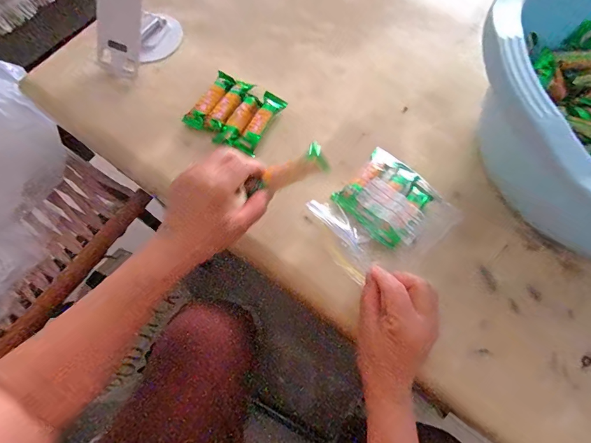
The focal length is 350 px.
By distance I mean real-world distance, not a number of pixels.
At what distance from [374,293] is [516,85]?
0.719 feet

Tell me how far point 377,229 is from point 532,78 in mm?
193

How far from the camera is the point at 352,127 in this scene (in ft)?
1.592

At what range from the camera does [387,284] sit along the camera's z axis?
13.58 inches

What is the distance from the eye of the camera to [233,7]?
0.578m

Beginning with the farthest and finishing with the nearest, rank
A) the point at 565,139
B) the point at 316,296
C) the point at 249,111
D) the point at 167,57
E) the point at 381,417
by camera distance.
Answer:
the point at 167,57 > the point at 249,111 > the point at 316,296 > the point at 381,417 > the point at 565,139

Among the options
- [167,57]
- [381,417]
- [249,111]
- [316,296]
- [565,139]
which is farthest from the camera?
[167,57]

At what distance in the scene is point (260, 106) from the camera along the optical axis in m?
0.458

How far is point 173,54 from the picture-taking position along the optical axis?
0.534 metres

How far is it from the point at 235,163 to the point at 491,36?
0.829ft

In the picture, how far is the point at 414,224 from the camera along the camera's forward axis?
39.3 centimetres

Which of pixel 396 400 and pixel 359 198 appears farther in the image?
pixel 359 198

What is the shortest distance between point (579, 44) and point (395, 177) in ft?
0.931

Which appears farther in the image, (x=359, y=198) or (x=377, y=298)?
(x=359, y=198)

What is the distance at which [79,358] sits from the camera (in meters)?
0.305

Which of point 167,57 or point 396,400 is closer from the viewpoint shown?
point 396,400

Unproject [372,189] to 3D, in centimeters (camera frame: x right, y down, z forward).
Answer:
(9.0, -3.8, 41.5)

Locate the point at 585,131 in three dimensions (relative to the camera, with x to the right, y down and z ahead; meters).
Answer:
(0.315, -0.098, 0.385)

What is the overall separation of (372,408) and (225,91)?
41.3 cm

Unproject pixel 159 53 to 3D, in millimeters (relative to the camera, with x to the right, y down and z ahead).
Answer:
(-199, -245, 518)

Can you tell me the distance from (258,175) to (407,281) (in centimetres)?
17.6

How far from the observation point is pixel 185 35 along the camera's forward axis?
0.536 metres

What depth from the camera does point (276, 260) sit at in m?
0.406
